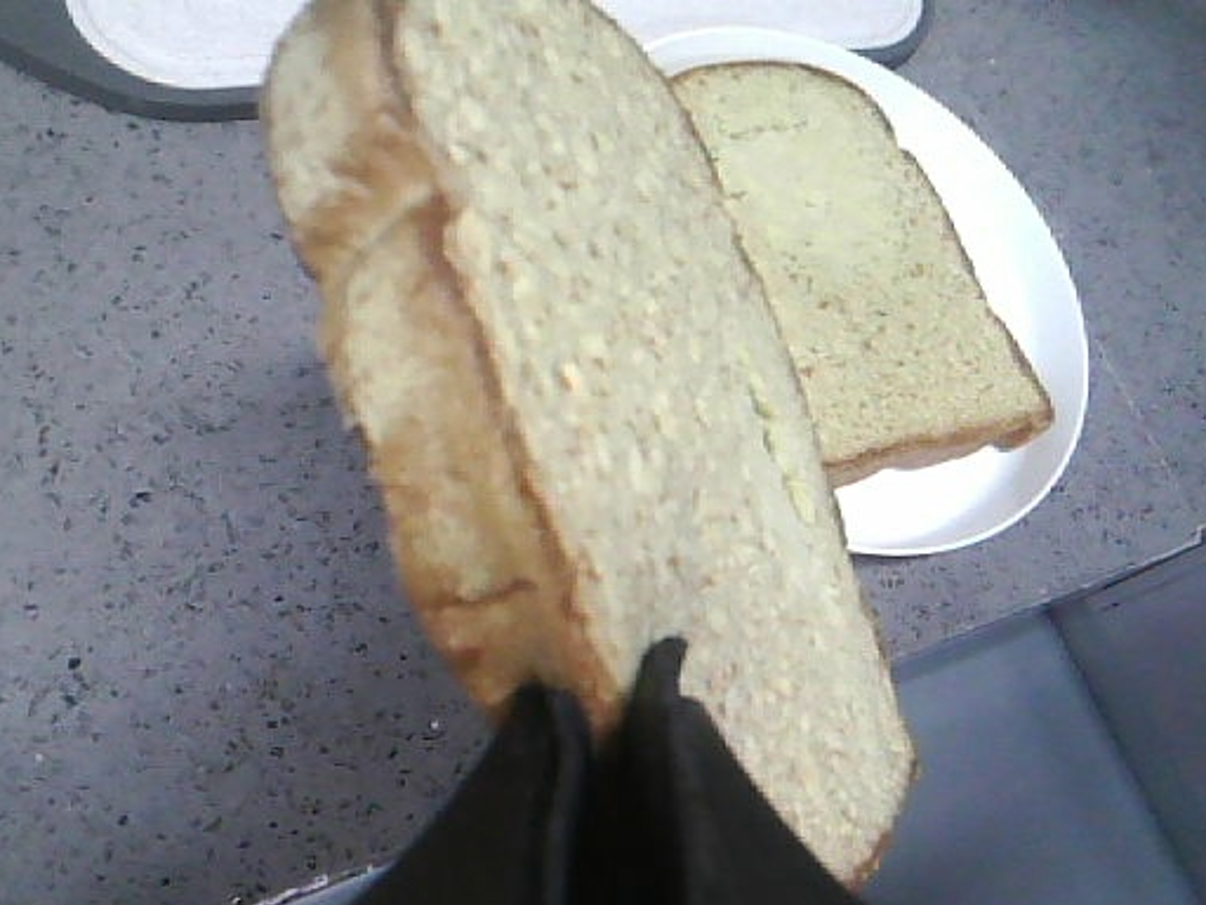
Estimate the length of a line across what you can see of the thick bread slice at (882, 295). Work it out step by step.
Real span ≈ 13.7 cm
Opposite edges: (790, 64), (947, 458)
Apparent span = √((947 - 790)² + (458 - 64)²) = 424 px
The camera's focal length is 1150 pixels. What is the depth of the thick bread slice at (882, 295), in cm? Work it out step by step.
Distance = focal length · real span / apparent span = 1150 · 13.7 / 424 = 37.2 cm
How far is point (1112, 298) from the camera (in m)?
0.42
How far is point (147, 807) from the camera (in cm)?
24.7
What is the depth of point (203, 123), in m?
0.32
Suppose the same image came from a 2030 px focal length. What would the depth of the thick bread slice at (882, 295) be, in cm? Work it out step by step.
Distance = focal length · real span / apparent span = 2030 · 13.7 / 424 = 65.6 cm
